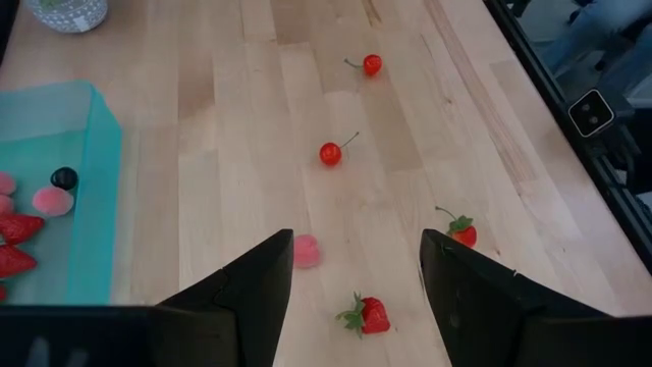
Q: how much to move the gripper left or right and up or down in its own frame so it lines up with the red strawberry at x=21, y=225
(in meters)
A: 0.324 m left, 0.095 m down
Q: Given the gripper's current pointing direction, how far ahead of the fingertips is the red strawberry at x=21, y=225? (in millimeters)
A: 202 mm
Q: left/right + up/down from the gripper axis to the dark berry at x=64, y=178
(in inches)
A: 12.0 in left, 2.3 in down
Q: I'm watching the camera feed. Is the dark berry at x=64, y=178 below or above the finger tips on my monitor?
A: above
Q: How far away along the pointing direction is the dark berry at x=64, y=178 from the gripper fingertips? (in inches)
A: 9.7 in
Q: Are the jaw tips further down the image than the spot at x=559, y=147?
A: yes
